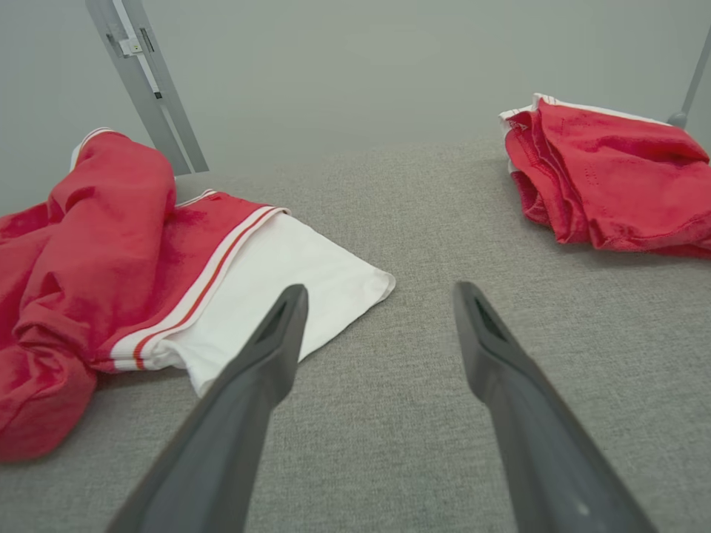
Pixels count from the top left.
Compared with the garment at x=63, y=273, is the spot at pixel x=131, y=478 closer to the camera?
Yes

